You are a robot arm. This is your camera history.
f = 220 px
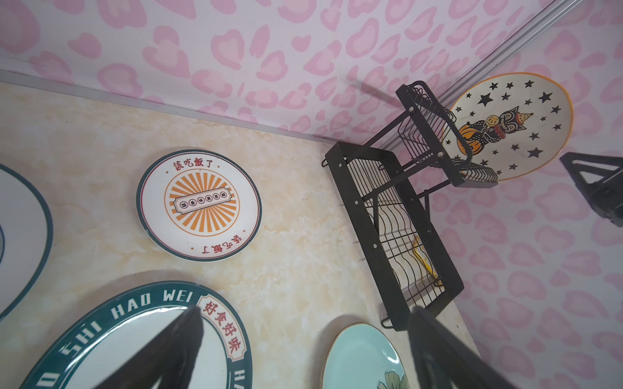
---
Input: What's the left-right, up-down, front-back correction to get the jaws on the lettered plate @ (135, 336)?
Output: 18.1 centimeters left, 14.8 centimeters down, 8.8 centimeters forward.
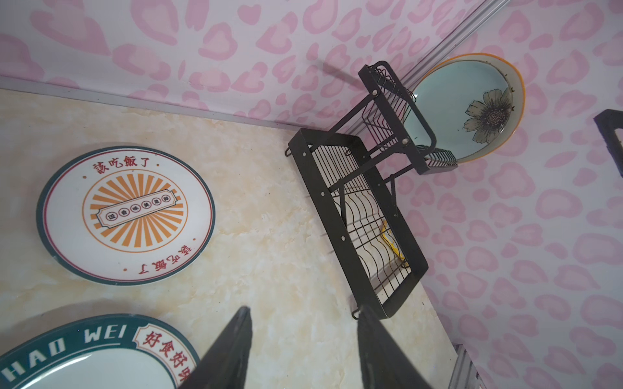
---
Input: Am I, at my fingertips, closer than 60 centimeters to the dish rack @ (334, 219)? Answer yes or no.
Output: Yes.
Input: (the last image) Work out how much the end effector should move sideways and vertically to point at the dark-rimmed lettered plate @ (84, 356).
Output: 20.5 centimeters left, 13.3 centimeters down.
